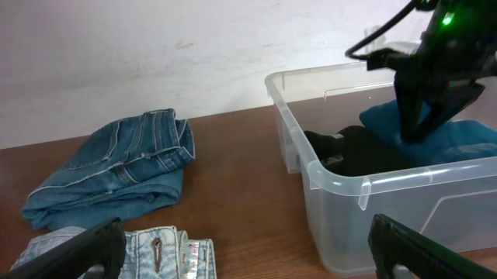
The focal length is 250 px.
Looking down the gripper's axis, how far ahead of the tips is the blue garment at (118, 180)? Answer: 21.1 cm
Along the gripper's pointing direction, would the black garment at (354, 154) lie beyond a 48 cm advance? Answer: no
What lateral offset do the fingertips have to make up to be aligned with the container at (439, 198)? Answer: right: 14.4 cm
Side offset from my fingertips to the black garment at (354, 154)? Answer: right: 13.0 cm
How far should you strafe to line up with the blue garment at (118, 180)? Answer: left: 17.8 cm
